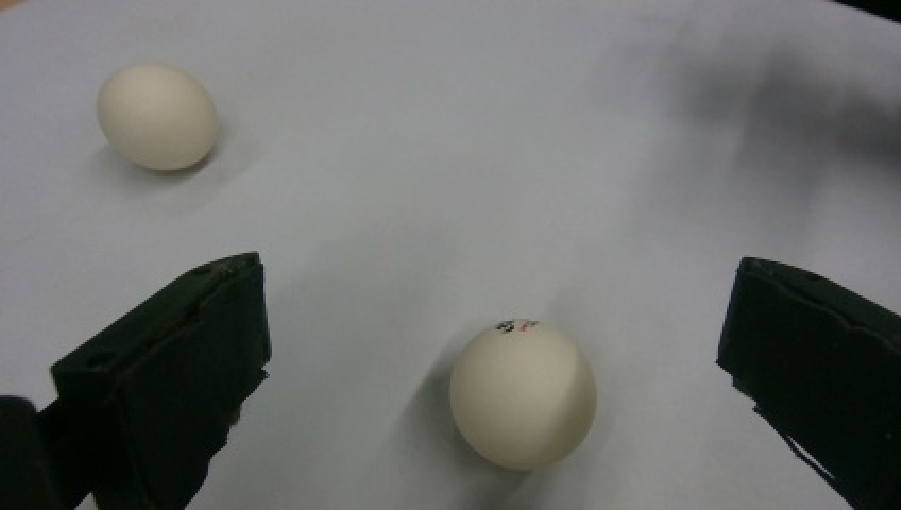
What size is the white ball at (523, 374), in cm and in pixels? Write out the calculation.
Real span ≈ 3.7 cm
Opposite edges: (523, 321), (523, 468)
Span in the image = 468 - 321 = 147 px
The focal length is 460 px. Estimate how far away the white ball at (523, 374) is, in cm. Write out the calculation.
Distance from the camera = focal length · real span / span in the image = 460 · 3.7 / 147 = 11.6 cm
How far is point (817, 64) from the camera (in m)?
0.28
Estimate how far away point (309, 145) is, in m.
0.20
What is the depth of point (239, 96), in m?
0.22
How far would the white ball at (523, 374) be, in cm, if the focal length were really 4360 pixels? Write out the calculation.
Distance from the camera = focal length · real span / span in the image = 4360 · 3.7 / 147 = 109.7 cm
